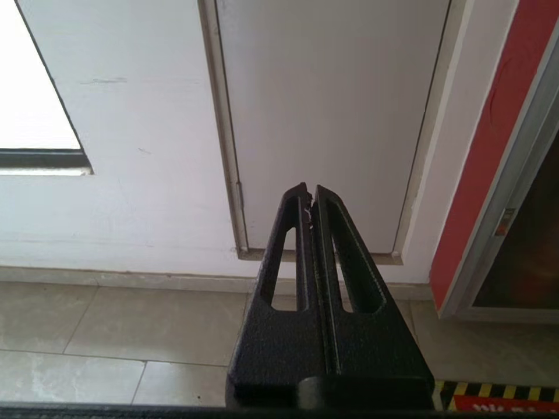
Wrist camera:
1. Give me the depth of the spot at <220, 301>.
Roughly 1413 mm.
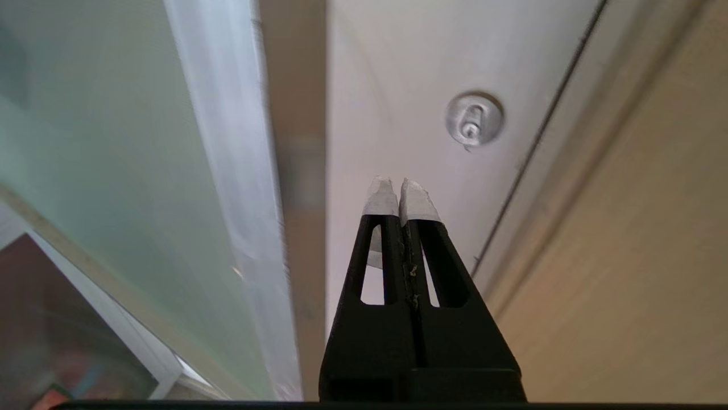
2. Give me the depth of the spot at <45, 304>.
Roughly 654 mm.
